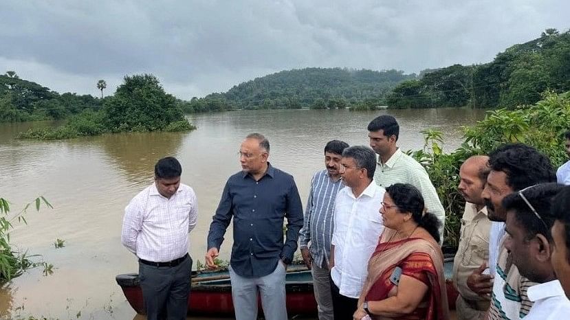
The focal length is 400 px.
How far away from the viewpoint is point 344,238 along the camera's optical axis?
94.9 inches

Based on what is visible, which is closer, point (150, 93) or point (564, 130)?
point (564, 130)

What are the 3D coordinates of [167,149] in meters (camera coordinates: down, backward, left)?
(-0.52, -19.80, 5.79)

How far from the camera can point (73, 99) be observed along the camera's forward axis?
2030 inches

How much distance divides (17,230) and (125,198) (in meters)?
2.72

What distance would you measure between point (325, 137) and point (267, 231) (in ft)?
62.4

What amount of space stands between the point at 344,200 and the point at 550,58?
2973 cm

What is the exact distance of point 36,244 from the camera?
7445 millimetres

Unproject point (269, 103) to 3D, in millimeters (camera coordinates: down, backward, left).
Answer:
(-10971, -77812, 2926)

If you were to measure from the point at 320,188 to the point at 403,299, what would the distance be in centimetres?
119

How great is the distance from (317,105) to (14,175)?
52054 mm

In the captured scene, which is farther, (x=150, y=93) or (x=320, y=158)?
(x=150, y=93)

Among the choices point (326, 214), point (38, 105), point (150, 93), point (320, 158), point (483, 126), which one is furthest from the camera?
point (38, 105)

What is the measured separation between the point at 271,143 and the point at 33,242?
1359cm

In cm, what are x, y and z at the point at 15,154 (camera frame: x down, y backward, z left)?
(-24, -1867, 1251)

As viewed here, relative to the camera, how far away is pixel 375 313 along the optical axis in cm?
196

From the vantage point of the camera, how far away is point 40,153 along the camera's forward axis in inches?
752

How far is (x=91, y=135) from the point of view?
28.0 meters

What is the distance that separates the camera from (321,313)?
118 inches

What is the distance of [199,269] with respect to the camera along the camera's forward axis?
5.01 metres

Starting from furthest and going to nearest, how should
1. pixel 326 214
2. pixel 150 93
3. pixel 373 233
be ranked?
pixel 150 93 > pixel 326 214 > pixel 373 233

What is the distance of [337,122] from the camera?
32.0 metres

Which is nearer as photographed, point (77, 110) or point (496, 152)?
point (496, 152)
